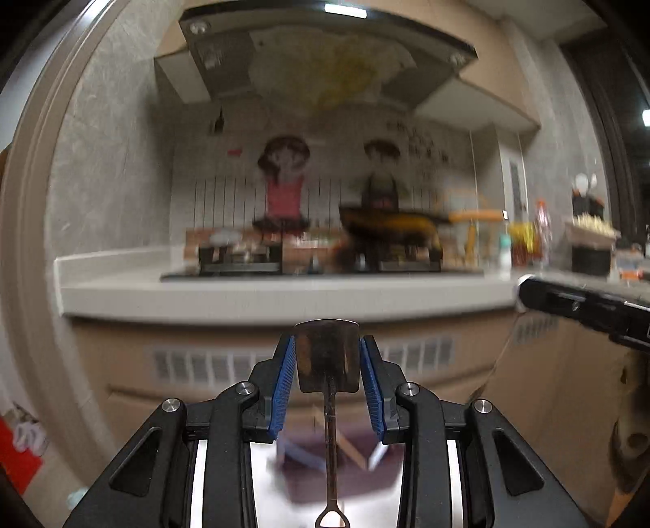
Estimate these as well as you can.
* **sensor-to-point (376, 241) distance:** 63.4 centimeters
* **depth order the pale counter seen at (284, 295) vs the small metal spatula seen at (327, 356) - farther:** the pale counter
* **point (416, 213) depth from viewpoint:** 56.6 centimeters
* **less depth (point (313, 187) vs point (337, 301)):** point (337, 301)
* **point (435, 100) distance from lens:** 78.9 centimeters
